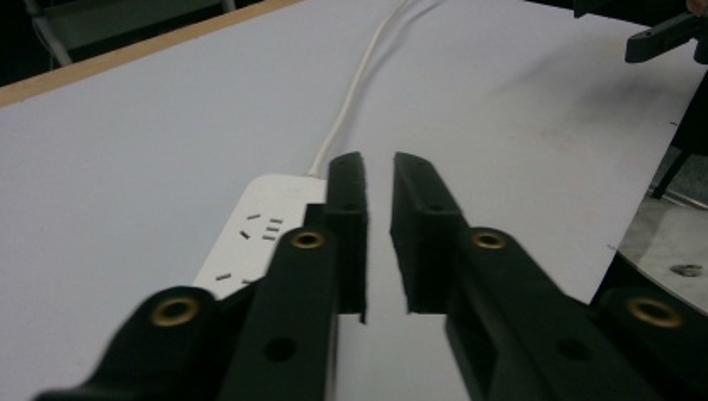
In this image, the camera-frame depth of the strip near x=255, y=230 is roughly 21.3 cm.
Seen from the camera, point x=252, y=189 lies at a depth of 23.6 cm.
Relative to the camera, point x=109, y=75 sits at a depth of 42.3 cm.
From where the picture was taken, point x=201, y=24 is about 54.1 cm away.
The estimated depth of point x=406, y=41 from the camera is 47.2 cm.
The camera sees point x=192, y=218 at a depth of 26.2 cm.
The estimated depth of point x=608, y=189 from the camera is 27.5 cm.
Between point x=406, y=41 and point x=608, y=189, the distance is 30.4 cm.
